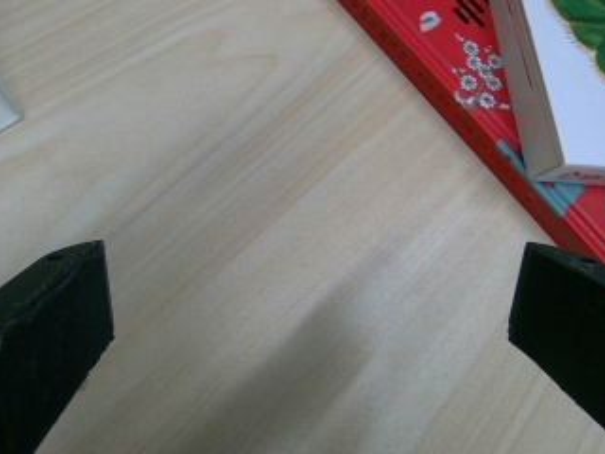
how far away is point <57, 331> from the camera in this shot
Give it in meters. It's roughly 0.062 meters from the lens.
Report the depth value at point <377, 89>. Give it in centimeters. 16.8 centimeters or so.
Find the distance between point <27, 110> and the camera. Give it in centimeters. Roughly 12.7 centimeters.
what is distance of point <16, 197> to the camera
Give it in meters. Maybe 0.118 meters.
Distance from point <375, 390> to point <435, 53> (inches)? The distance is about 5.1 inches.
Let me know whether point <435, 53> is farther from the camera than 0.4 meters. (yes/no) no
